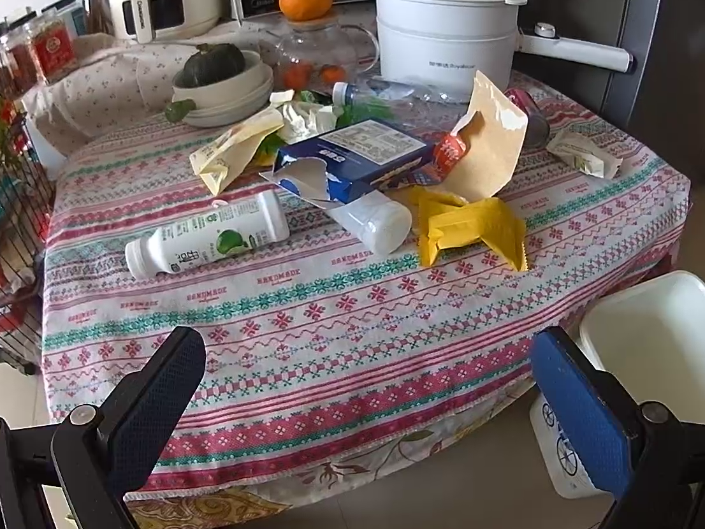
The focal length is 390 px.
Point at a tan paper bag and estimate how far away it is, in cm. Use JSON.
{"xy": [491, 145], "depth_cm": 39.6}
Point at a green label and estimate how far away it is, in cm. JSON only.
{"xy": [204, 234], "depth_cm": 33.2}
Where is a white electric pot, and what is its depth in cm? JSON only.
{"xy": [447, 30], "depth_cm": 47.4}
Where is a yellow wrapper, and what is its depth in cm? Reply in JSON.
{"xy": [466, 228], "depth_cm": 34.0}
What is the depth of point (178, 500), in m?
0.21
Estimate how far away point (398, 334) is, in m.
0.30
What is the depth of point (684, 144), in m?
0.71
